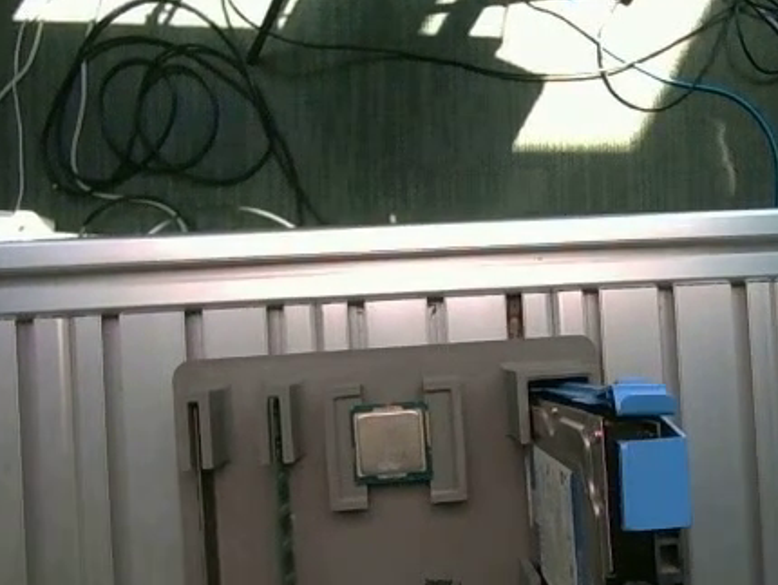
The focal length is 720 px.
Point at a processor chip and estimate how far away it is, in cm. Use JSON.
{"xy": [393, 453], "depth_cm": 33.9}
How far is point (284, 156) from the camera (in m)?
1.187
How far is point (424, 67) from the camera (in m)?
1.213
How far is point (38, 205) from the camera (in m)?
1.157
